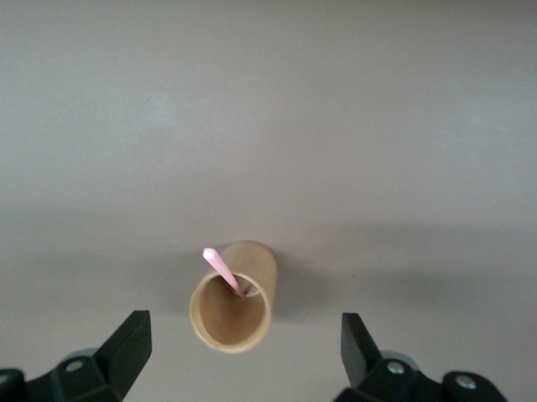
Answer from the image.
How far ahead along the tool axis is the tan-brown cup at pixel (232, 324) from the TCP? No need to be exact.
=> 20 cm
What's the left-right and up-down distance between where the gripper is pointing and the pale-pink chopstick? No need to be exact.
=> 3 cm to the left, 1 cm up
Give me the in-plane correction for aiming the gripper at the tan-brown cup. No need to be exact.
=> 3 cm to the left, 11 cm down
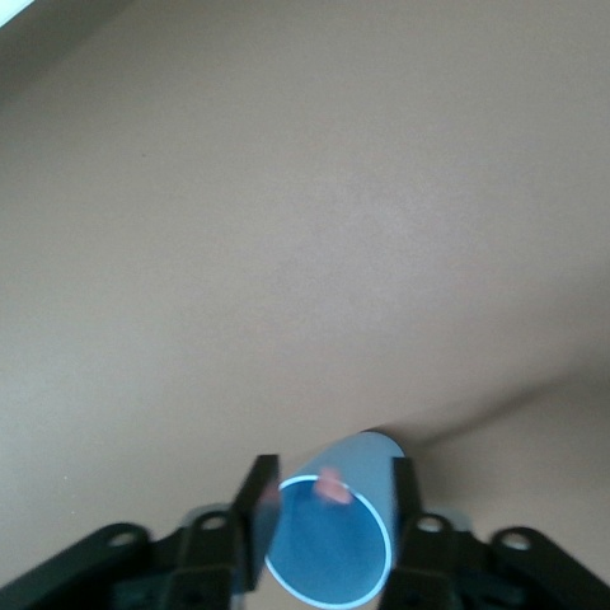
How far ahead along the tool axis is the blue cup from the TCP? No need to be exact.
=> 14 cm
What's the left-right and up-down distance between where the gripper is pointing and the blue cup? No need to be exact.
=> 1 cm to the left, 12 cm down
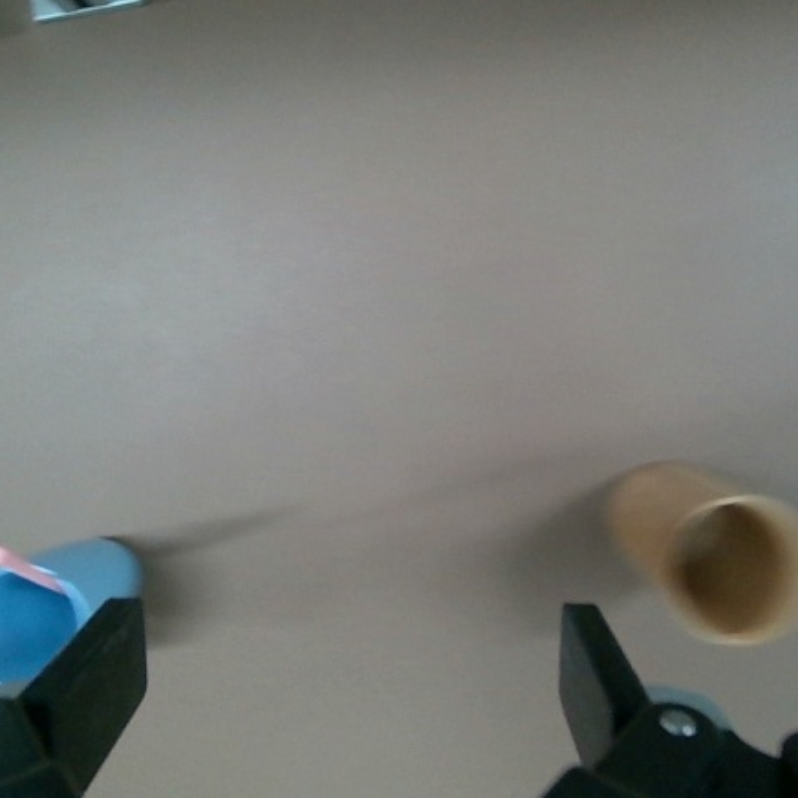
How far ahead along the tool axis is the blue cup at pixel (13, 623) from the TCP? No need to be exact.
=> 29 cm
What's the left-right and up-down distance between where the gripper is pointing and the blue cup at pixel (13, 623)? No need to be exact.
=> 25 cm to the left, 15 cm down
